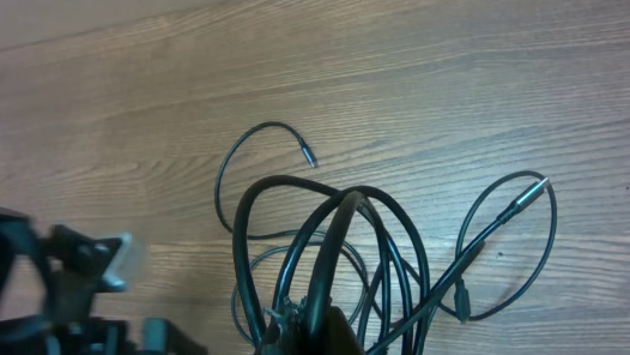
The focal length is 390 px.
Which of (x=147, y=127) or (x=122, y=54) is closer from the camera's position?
(x=147, y=127)

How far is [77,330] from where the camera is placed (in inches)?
10.27

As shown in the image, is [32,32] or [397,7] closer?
[397,7]

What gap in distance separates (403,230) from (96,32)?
631mm

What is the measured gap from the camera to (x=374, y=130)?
0.49 m

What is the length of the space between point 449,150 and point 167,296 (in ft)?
1.34

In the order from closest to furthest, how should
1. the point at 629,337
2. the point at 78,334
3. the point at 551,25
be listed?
the point at 78,334 < the point at 629,337 < the point at 551,25

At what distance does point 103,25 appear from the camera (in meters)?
0.69

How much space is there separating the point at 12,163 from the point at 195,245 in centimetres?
40.9

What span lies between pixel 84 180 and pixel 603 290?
2.290 ft

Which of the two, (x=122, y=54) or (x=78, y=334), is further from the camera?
(x=122, y=54)

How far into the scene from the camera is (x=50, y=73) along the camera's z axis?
70.0 cm

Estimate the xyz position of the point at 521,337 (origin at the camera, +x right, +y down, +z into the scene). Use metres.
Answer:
(0.209, 0.162, 0.385)

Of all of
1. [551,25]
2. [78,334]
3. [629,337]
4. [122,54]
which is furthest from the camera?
[122,54]

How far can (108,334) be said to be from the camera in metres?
0.26

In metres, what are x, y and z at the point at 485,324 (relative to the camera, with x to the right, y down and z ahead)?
(0.178, 0.153, 0.398)

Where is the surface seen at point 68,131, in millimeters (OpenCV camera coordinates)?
(-411, -77, 651)

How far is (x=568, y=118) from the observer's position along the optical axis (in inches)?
16.58

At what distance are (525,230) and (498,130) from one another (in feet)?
0.38

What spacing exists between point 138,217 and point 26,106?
347 mm

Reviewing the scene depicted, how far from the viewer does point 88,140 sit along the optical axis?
631mm

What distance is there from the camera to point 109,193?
0.59 meters

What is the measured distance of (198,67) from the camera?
598mm
